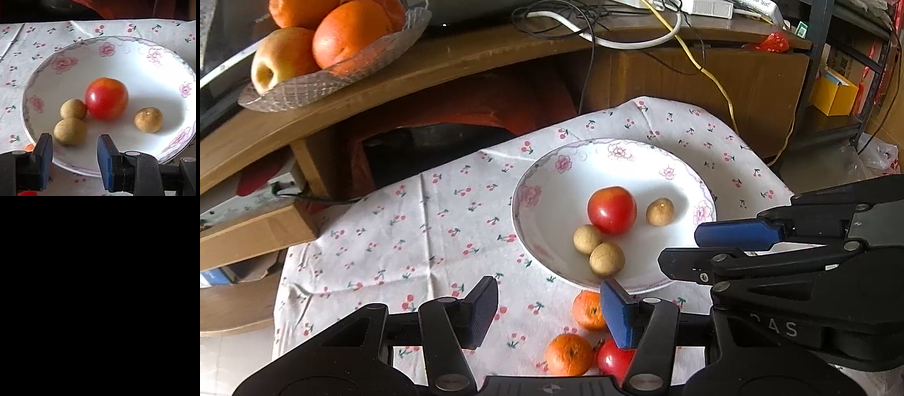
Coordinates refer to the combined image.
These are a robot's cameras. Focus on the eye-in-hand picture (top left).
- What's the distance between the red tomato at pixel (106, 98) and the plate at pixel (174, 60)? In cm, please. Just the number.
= 9.8
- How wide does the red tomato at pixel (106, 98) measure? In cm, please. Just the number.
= 4.3
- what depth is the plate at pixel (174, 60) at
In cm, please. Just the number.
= 28.1
